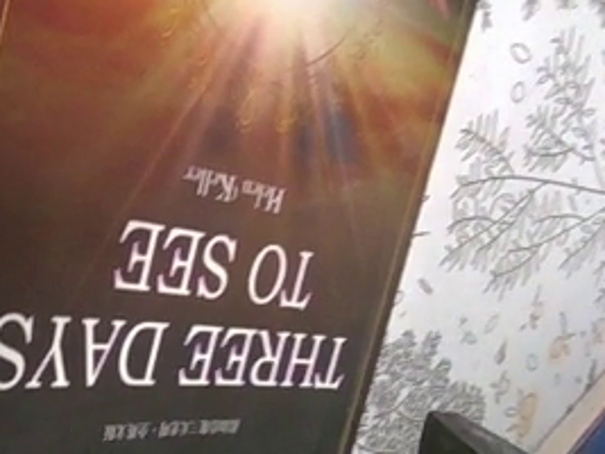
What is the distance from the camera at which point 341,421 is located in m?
0.254

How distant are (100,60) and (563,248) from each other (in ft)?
0.723

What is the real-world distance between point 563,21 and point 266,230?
144mm

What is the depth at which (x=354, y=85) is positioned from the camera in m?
0.227

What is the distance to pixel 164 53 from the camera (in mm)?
180

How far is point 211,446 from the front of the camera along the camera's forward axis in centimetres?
21.5

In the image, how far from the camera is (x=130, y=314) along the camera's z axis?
0.186m

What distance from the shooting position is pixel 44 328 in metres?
0.171

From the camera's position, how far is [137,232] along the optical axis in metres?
0.183

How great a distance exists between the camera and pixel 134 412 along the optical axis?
0.194 metres

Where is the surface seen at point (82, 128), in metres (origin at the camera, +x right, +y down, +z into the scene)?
(-0.039, -0.017, 0.169)

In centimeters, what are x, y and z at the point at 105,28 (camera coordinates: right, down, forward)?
(-3.5, -3.4, 16.9)

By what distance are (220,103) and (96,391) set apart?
6.1 cm

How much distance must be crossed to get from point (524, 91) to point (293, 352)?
0.121 m

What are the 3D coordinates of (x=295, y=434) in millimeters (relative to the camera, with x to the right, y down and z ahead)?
(-2, 51, 239)

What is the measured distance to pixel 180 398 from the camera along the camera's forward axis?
0.203 m

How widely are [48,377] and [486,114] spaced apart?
163 millimetres
